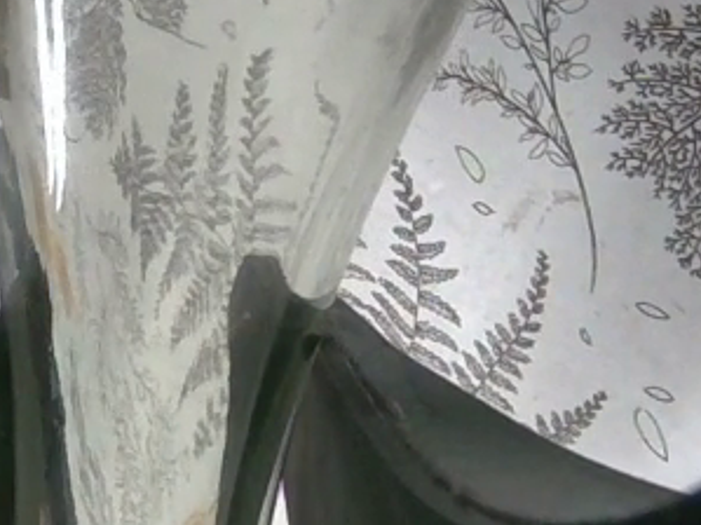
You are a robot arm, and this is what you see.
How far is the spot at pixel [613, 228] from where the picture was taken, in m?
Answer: 0.197
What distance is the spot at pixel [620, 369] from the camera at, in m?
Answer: 0.204
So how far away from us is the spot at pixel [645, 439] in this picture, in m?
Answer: 0.204
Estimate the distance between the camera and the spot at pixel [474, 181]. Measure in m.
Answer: 0.213
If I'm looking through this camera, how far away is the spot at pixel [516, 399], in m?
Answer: 0.221
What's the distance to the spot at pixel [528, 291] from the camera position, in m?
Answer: 0.212
